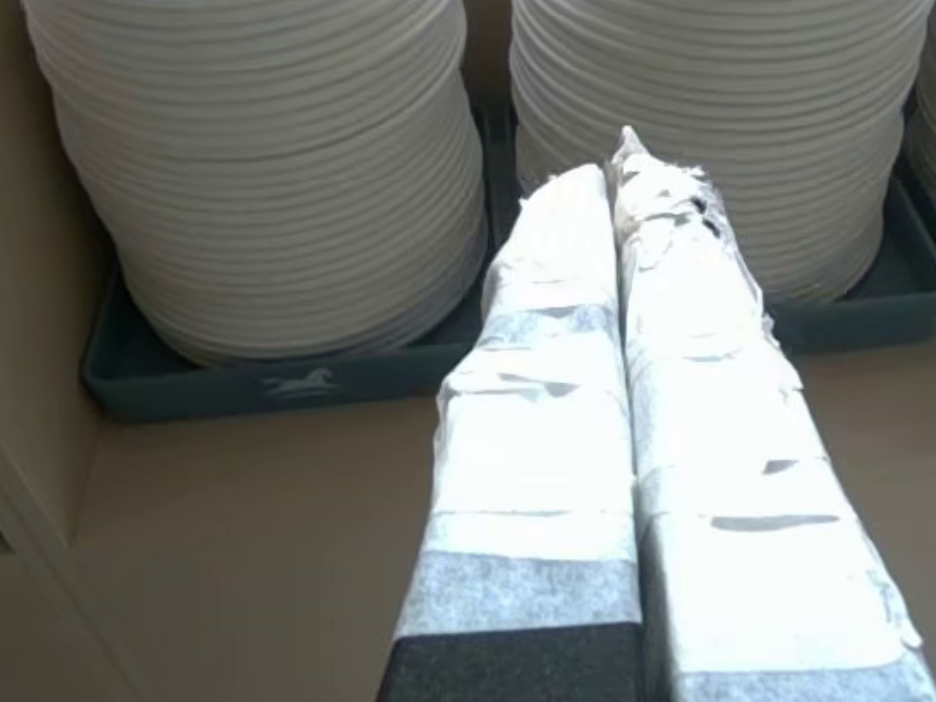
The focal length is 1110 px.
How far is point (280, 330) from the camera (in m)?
0.635
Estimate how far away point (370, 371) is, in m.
0.653
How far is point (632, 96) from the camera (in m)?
0.570
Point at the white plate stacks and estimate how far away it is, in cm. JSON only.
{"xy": [741, 24], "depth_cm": 52.6}
